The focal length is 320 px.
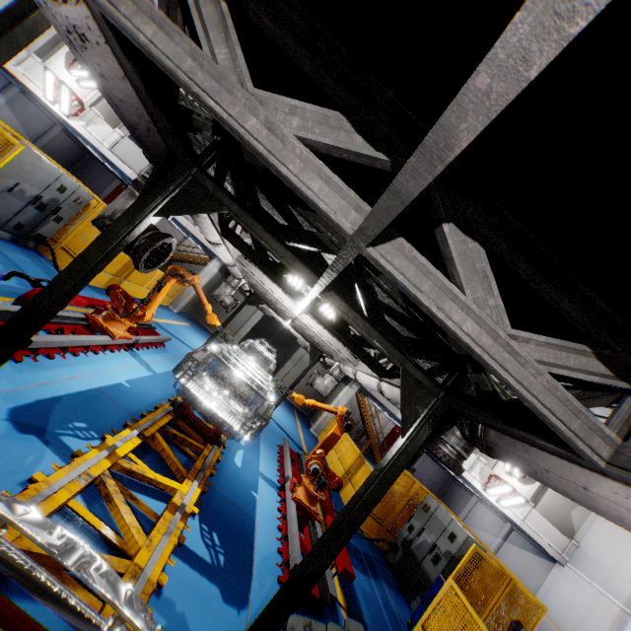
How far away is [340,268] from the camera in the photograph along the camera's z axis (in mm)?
2359

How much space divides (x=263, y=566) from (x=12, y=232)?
965 cm

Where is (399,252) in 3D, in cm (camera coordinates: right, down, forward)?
(49, -36, 183)

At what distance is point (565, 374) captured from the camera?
186 centimetres

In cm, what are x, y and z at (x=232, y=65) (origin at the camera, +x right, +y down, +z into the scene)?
(-47, -141, 178)

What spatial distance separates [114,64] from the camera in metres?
2.24

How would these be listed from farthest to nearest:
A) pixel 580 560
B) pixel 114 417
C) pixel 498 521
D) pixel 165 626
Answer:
pixel 498 521 → pixel 580 560 → pixel 114 417 → pixel 165 626

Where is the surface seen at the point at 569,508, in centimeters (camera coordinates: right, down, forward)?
(1684, 1278, 2092)

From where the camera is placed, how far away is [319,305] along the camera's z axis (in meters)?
7.45

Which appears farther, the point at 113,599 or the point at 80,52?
the point at 80,52

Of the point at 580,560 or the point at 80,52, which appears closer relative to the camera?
the point at 80,52

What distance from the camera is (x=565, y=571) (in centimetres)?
1853

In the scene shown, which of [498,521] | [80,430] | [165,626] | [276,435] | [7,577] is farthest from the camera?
[498,521]

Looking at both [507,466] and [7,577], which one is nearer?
[7,577]

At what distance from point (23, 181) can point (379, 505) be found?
12.8 metres

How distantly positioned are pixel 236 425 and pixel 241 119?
15.9 ft

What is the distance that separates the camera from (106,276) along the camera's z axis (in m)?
10.5

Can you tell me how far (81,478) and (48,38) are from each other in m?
29.8

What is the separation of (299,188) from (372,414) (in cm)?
2778

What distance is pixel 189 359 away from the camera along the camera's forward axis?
5328 mm

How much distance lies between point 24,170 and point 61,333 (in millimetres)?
4351

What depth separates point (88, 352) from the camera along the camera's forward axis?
6258 millimetres

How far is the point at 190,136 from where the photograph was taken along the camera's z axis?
2219 cm
